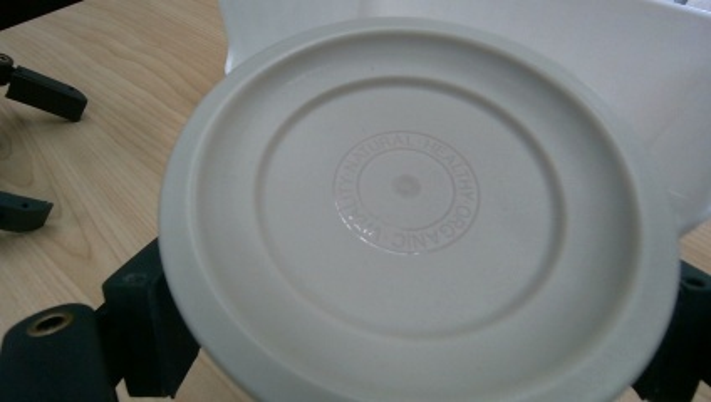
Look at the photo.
quick check: the point at [388, 193] or the point at [685, 79] closer to cam?
The point at [388, 193].

Does the gap between the lens and the point at [627, 74] exceed 3 in?
Yes.

Depth of the point at [493, 332] from the viewer?
About 2.5 in.

Work out how far the point at [396, 94] is from the camera's viewpoint.
About 3.5 in.

